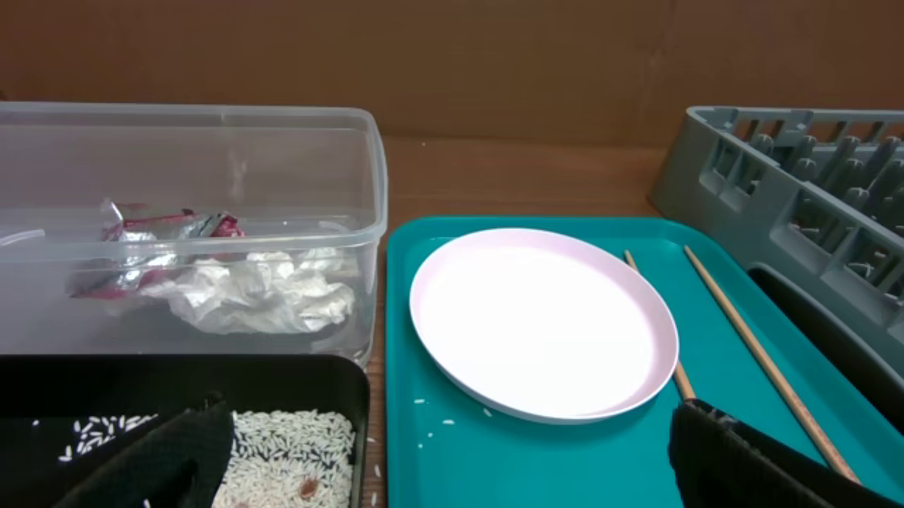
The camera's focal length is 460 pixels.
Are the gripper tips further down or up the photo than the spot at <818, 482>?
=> Up.
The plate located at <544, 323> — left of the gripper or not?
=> No.
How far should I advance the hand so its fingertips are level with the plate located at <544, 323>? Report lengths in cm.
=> 20.7
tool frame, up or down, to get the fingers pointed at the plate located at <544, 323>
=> down
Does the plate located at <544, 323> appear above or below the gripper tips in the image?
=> Above.
